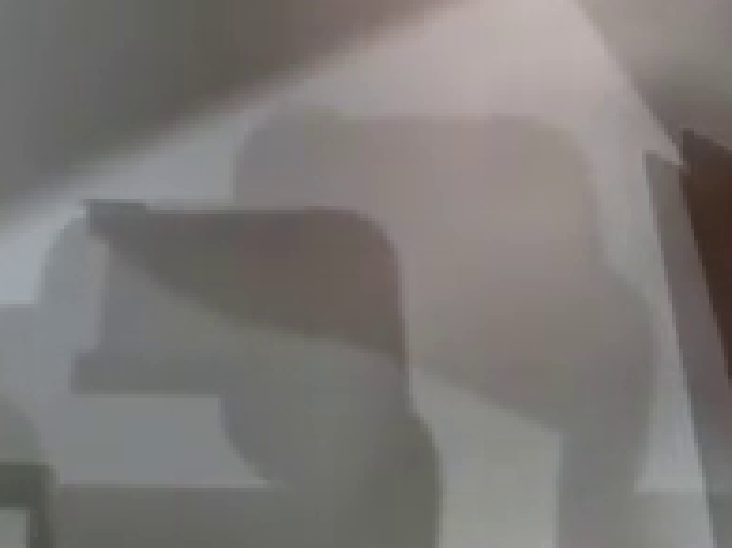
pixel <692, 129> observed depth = 16.5 centimetres
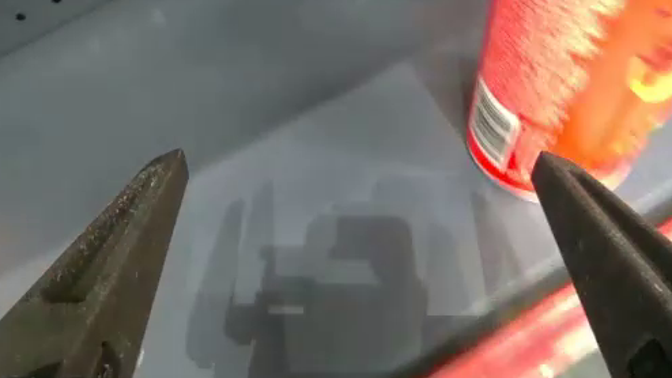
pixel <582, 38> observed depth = 12.2 centimetres
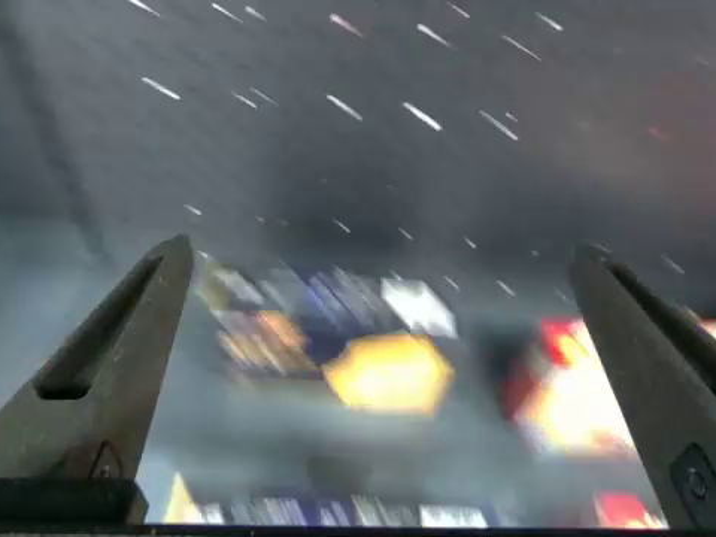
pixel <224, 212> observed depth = 41.1 centimetres
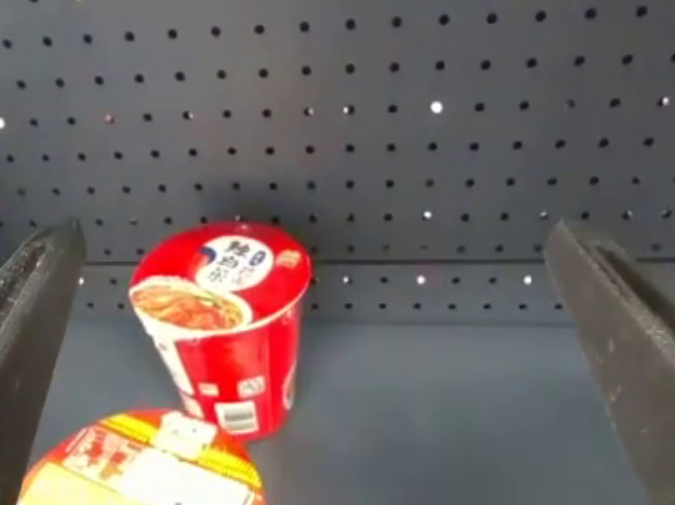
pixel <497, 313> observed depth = 44.4 centimetres
